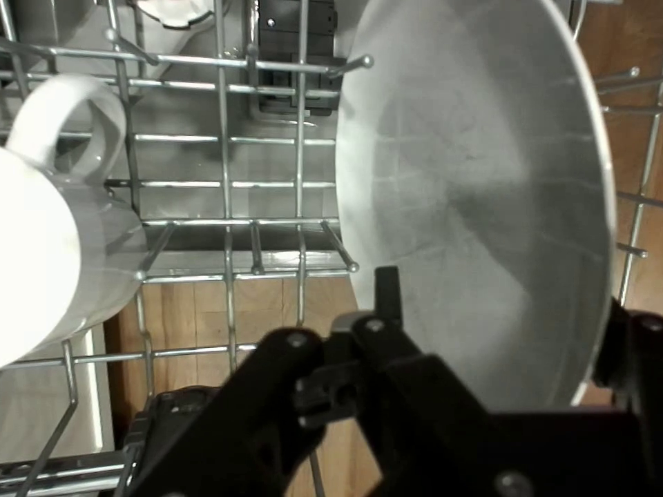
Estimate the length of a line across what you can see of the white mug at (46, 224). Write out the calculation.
Physical size ≈ 9.8 cm
Endpoints: (46, 81), (46, 344)
Size in pixels = 344 - 81 = 263 px
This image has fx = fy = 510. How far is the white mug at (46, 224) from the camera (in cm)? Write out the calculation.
Depth = focal length * physical size / size in pixels = 510 * 9.8 / 263 = 19.0 cm
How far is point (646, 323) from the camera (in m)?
0.13
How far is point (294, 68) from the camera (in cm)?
25.6
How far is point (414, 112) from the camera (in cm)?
22.8
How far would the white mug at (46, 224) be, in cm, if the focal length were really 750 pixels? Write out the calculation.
Depth = focal length * physical size / size in pixels = 750 * 9.8 / 263 = 27.9 cm
